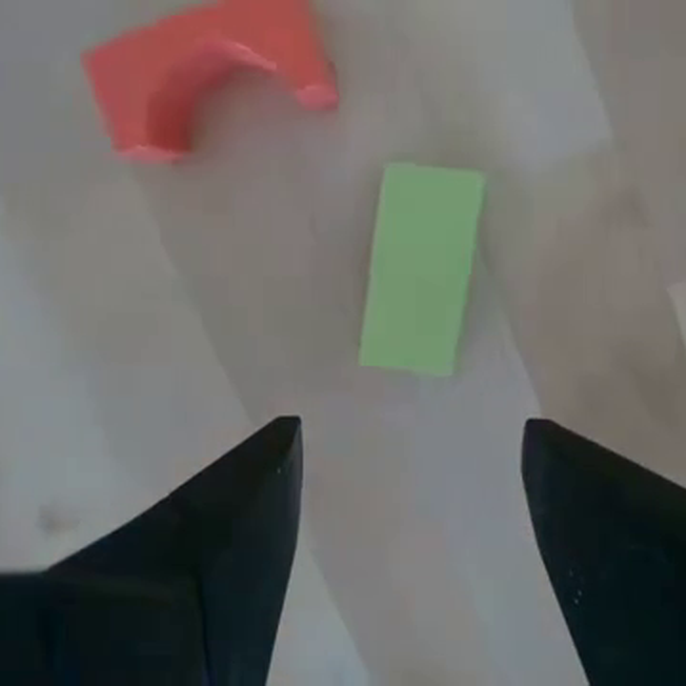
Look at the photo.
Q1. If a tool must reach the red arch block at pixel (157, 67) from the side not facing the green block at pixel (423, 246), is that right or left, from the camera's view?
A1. left

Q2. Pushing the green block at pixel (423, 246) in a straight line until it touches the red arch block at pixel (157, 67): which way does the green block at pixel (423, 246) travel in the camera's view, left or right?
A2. left

